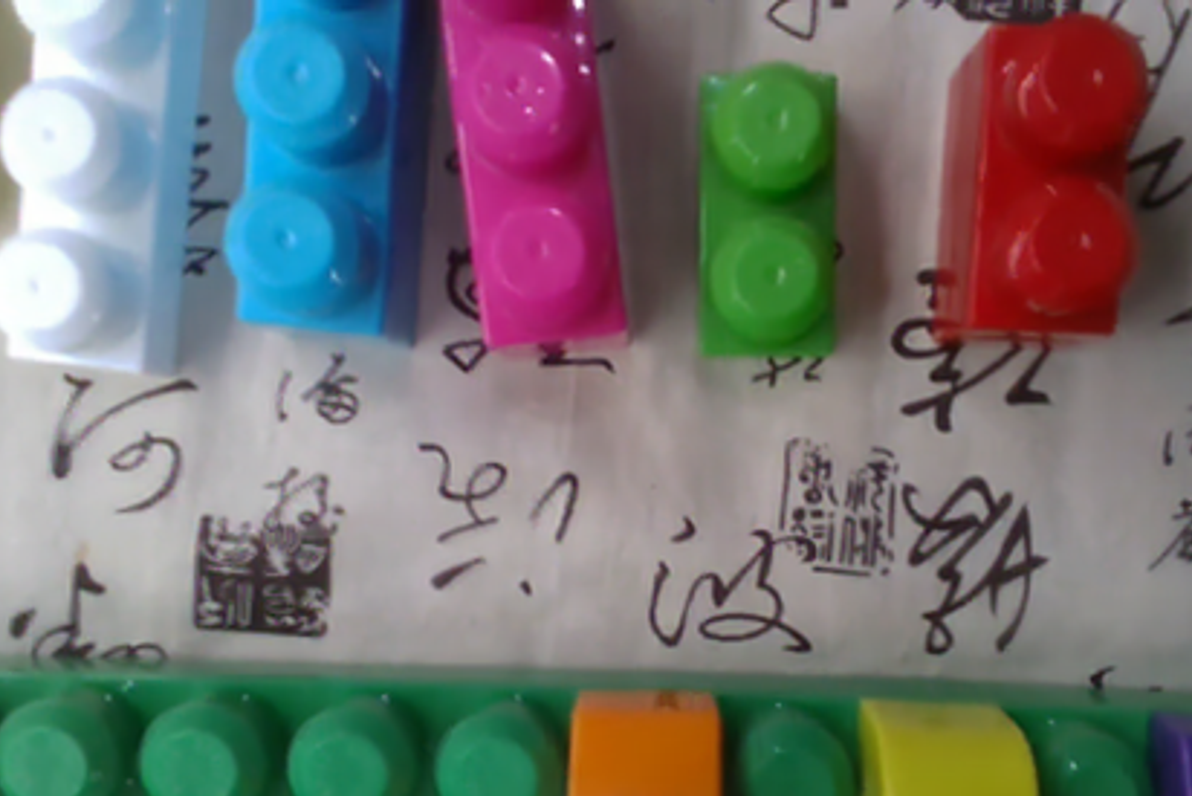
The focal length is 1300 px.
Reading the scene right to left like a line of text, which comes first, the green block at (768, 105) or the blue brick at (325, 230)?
the green block
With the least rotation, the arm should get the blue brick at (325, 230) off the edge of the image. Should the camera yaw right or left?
right
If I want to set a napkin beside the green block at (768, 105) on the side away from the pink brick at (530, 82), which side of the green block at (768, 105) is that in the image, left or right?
right
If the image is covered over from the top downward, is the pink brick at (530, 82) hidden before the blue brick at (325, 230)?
yes
